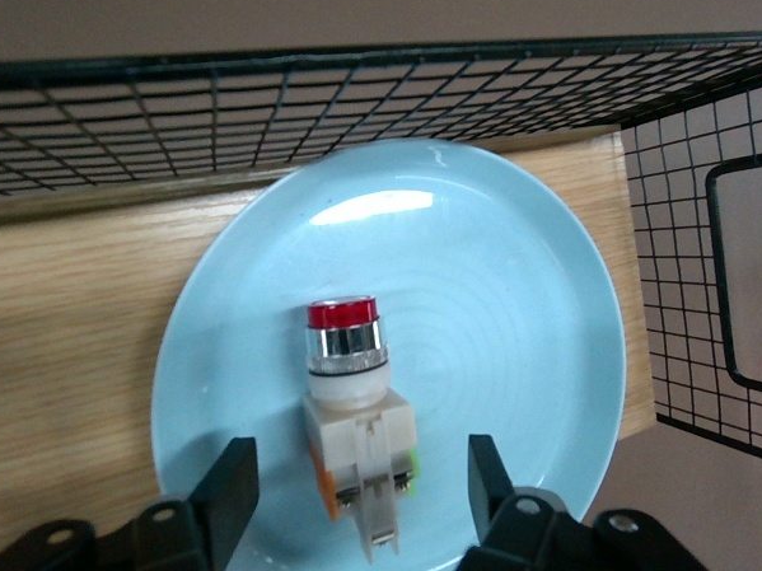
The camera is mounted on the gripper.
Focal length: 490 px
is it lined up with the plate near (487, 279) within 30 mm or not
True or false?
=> False
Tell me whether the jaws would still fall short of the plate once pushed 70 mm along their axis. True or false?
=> False
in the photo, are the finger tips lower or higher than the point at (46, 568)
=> Higher
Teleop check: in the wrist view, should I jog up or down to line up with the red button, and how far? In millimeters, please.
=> Up: 48 mm
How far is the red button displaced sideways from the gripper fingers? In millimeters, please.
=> Left: 4 mm
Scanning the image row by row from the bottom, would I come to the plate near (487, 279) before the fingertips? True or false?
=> False
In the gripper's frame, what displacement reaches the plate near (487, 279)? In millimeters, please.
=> Right: 50 mm; up: 54 mm; forward: 53 mm
